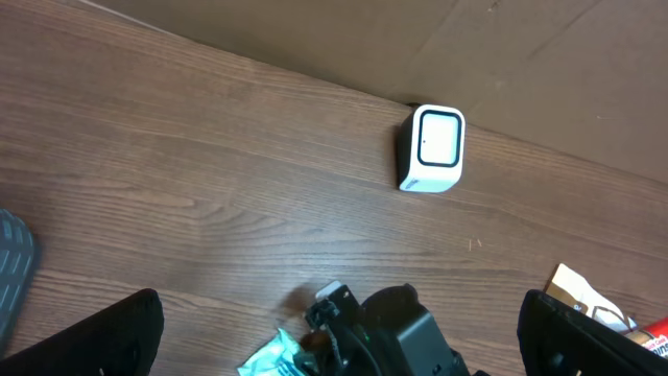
(1) Does the pale green packet lie on the left-hand or right-hand side of the gripper?
A) left
B) right
Solution: A)
(2) What's the approach distance from the fingertips to the pale green packet?
A) 11.8 cm
B) 23.6 cm
Solution: B)
